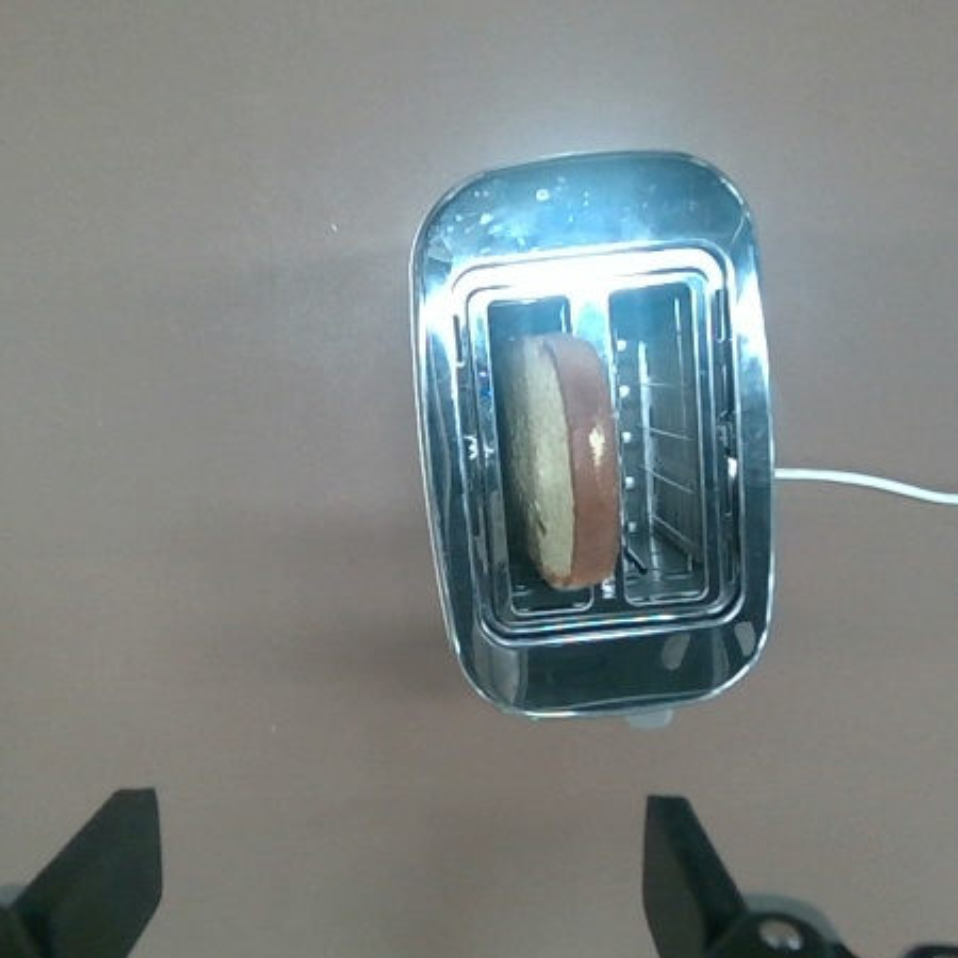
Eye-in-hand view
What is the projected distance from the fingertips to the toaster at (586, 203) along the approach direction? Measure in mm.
202
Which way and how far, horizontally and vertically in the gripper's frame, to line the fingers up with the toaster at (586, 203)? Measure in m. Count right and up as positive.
+0.064, +0.168
